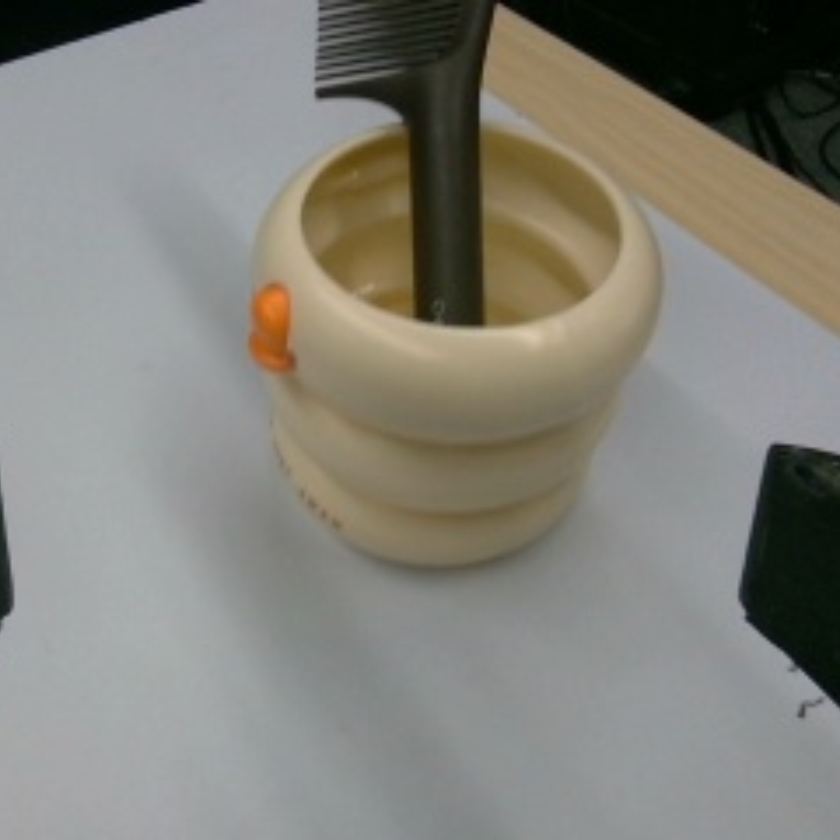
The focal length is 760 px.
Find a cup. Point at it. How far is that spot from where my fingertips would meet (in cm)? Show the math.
Where the fingertips would meet: at (370, 463), depth ≈ 11.2 cm
Cup: at (439, 421), depth ≈ 17.3 cm
Ahead = object depth - fingertip depth = 17.3 - 11.2 = 6.1 cm
Right of the fingertips ≈ 2.0 cm
Down from the fingertips ≈ -0.6 cm
Straight-line distance = sqrt(ahead^2 + right^2 + down^2) = sqrt(6.1^2 + 2.0^2 + (-0.6)^2) = 6.4 cm
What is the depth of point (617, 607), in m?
0.23
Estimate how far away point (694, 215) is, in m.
0.36
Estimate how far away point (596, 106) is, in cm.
42.0
